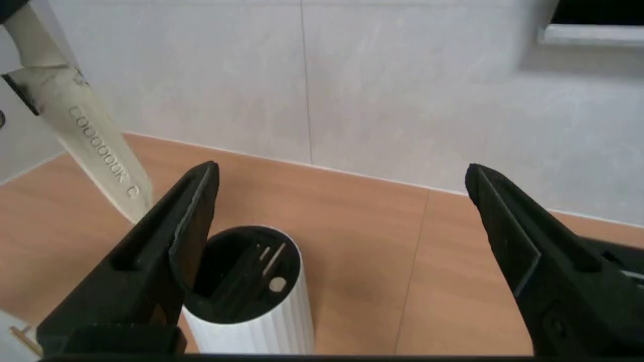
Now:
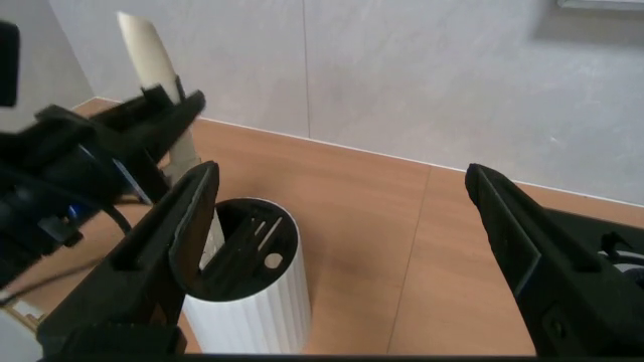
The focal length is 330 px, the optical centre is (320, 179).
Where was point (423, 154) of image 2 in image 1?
[421, 178]
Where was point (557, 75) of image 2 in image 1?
[545, 103]
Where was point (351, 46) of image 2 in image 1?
[349, 78]
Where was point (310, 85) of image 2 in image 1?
[311, 114]
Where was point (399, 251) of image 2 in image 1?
[400, 274]
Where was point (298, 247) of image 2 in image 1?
[301, 271]
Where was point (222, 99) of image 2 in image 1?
[227, 128]
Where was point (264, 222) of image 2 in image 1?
[268, 248]
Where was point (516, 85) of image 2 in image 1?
[507, 112]
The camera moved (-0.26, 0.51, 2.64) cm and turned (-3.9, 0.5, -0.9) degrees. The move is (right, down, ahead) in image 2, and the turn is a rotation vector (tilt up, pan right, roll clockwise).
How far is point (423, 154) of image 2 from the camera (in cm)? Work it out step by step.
In image 1: (421, 178)
Lens distortion: small
Without the rotation = (421, 178) rotated by (3.9, -0.5, 0.9) degrees = (418, 157)
Shift in x = 418 - 423 = -5 px, too small to triangulate
Estimated depth ≈ 78.0 cm
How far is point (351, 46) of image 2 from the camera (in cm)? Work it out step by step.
In image 1: (349, 78)
Lens distortion: small
Without the rotation = (349, 78) rotated by (3.9, -0.5, 0.9) degrees = (349, 53)
Shift in y = 53 - 46 = 7 px, too small to triangulate
Estimated depth ≈ 68.9 cm
